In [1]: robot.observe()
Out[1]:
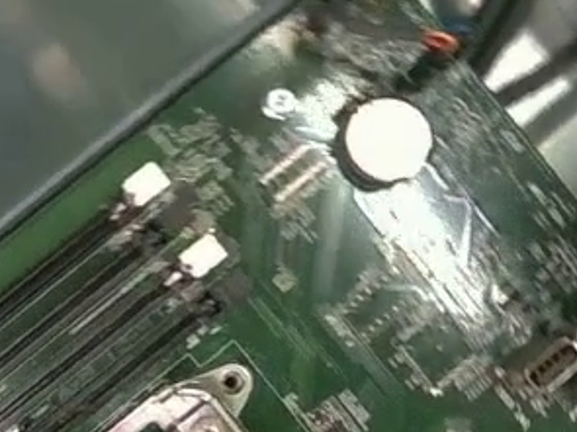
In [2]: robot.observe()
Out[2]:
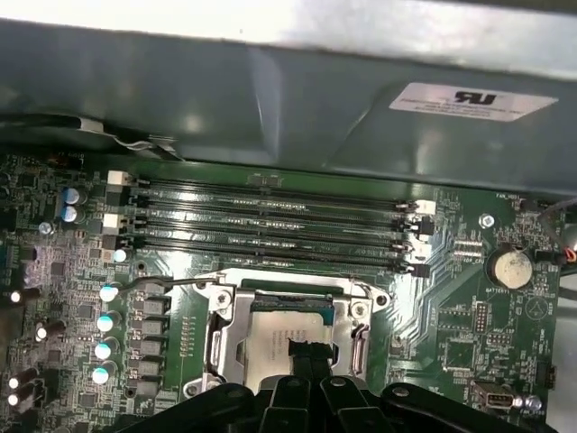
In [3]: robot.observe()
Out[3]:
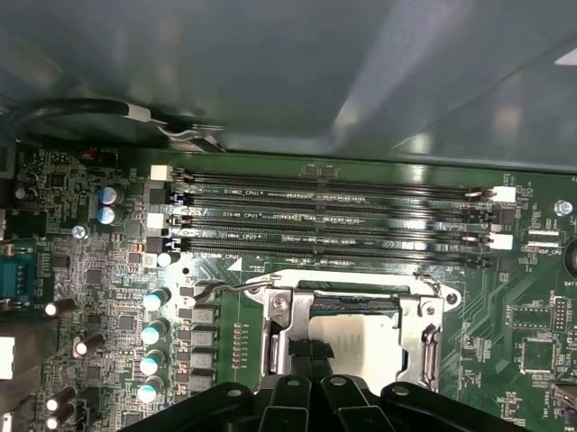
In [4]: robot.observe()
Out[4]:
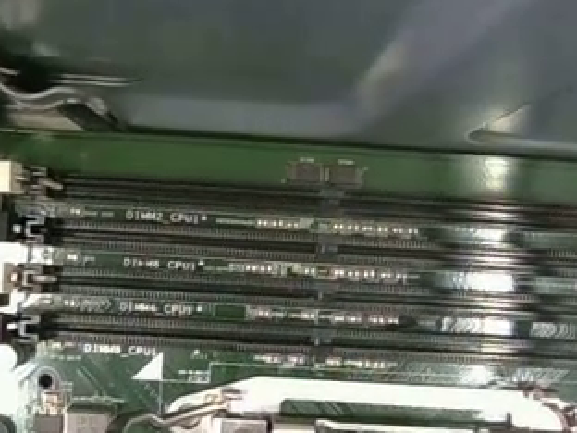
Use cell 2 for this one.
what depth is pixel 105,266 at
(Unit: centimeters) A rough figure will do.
The photo places pixel 105,266 at a depth of 19cm.

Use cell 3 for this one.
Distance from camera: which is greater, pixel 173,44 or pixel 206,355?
Ranking pixel 173,44 and pixel 206,355 by depth, the farther comes out as pixel 206,355.

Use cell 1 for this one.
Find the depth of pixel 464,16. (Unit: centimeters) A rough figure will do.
The camera is separated from pixel 464,16 by 23cm.

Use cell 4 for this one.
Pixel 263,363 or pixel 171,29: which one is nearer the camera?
From the camera's viewpoint, the closer of pixel 263,363 and pixel 171,29 is pixel 171,29.

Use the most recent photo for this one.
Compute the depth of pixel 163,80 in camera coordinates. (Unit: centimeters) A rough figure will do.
From the lens, pixel 163,80 is about 14cm away.

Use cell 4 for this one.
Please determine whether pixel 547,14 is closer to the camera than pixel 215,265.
Yes

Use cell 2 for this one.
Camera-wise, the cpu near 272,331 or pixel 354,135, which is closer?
Looking at the cpu near 272,331 and pixel 354,135, the camera sits closer to pixel 354,135.

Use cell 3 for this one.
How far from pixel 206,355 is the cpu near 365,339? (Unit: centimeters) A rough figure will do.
The distance of the cpu near 365,339 from pixel 206,355 is about 7cm.

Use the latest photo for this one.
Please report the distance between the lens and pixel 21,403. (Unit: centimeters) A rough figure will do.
The distance from the camera to pixel 21,403 is 16cm.

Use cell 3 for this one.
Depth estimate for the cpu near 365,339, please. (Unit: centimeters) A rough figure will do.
From the lens, the cpu near 365,339 is about 16cm away.

